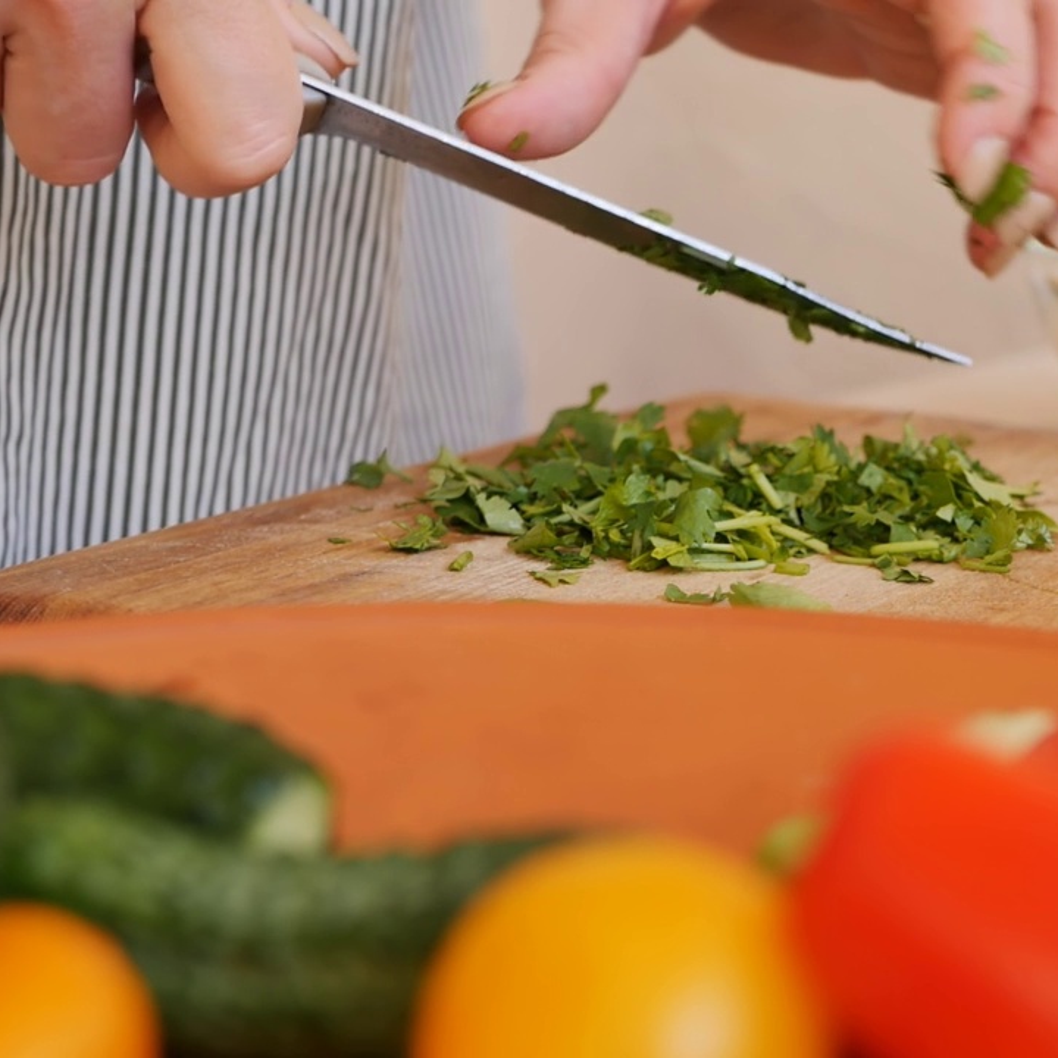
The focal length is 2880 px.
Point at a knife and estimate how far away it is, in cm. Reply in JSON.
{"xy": [582, 212], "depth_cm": 74.0}
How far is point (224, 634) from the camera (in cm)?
45.6
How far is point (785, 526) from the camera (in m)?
0.765
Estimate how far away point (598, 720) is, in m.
0.446
